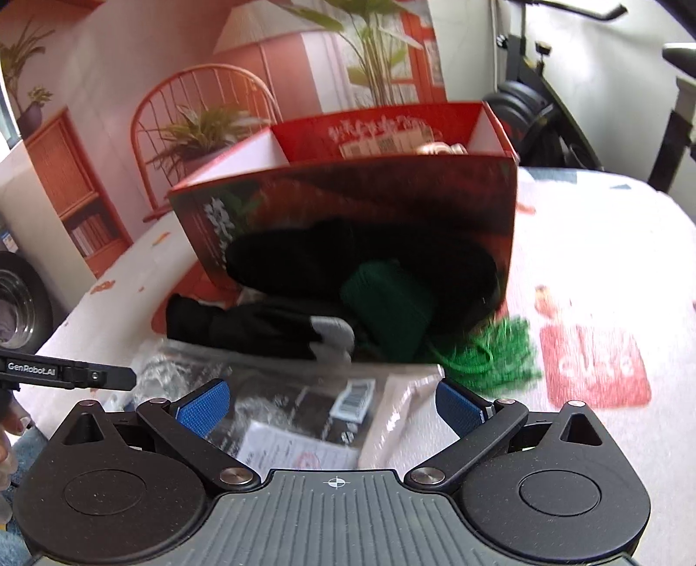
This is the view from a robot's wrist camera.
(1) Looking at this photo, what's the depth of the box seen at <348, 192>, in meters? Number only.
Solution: 0.231
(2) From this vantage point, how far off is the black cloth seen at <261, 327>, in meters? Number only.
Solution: 0.238
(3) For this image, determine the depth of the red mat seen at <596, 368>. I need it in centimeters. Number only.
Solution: 18.7
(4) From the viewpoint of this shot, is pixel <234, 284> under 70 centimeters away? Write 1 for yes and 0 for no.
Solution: 1
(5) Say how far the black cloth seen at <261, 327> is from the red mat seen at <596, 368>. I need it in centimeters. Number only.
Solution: 26.3
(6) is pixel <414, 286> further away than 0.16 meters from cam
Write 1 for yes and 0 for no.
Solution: 1
